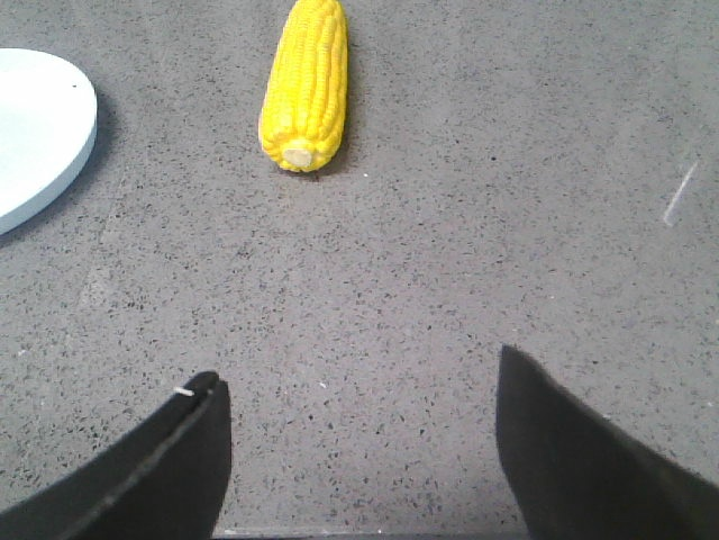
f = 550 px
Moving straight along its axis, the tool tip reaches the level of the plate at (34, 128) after 28.5 centimetres.
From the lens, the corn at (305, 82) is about 33.6 centimetres away.
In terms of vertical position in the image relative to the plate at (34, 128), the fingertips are further down.
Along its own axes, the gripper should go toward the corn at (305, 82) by 3.6 centimetres to the left and 5.2 centimetres up.
